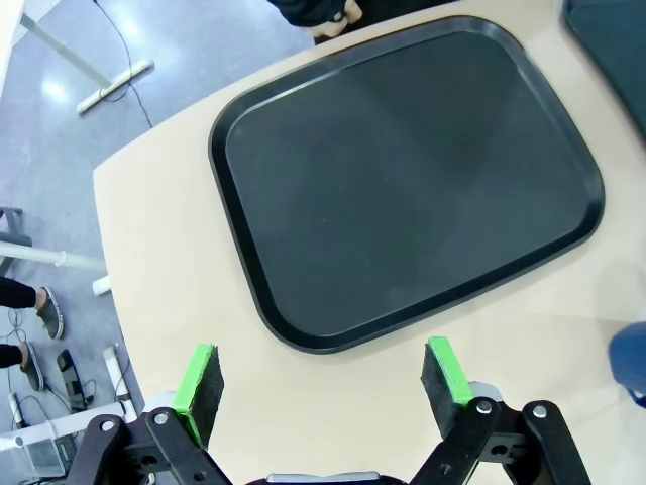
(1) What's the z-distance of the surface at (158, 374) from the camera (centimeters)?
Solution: 33.2
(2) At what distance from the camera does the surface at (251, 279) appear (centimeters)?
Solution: 31.3
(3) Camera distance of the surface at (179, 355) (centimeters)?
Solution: 33.1
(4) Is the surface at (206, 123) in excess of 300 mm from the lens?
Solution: yes
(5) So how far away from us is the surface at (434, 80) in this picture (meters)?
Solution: 0.325
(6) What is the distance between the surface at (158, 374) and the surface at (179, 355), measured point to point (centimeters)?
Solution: 3.4
